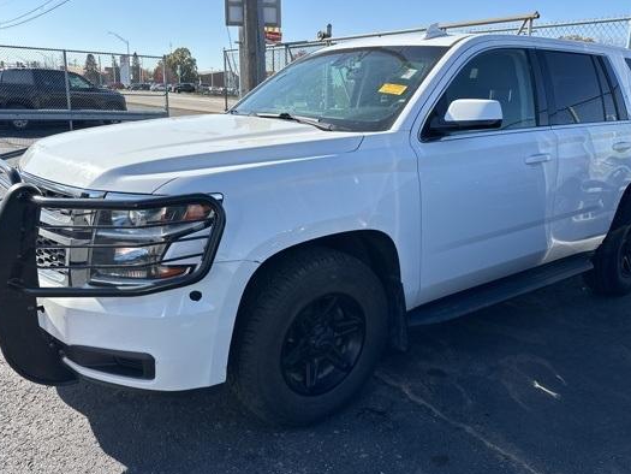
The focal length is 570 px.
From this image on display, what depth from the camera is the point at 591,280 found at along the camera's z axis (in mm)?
4779

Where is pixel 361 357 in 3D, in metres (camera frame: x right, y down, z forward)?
(0.24, 0.63, 2.99)

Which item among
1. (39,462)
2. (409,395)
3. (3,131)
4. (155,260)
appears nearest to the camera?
(155,260)

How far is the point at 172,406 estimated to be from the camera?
3.09 meters

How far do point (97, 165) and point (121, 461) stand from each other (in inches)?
53.0

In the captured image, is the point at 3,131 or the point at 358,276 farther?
the point at 3,131

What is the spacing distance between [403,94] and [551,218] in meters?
1.45

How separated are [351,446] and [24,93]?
1583 centimetres

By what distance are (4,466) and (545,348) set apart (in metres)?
3.21

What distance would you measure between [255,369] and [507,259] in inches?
74.4

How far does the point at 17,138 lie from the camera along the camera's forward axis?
14.1 meters

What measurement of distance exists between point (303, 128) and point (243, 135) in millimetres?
356

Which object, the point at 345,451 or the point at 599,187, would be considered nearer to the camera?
the point at 345,451

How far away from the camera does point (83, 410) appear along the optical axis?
3.05 m

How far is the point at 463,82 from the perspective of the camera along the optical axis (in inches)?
130

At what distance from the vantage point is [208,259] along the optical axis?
2.24 meters

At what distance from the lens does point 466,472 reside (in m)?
2.62

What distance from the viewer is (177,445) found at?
9.12ft

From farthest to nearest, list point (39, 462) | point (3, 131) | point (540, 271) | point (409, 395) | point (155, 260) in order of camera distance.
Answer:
point (3, 131) > point (540, 271) > point (409, 395) > point (39, 462) > point (155, 260)

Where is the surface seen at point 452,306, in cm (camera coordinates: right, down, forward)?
(81, 41, 337)

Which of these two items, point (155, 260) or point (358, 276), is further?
point (358, 276)

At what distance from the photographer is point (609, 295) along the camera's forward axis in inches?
189

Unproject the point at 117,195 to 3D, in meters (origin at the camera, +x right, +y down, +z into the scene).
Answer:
(-0.77, -0.16, 2.25)
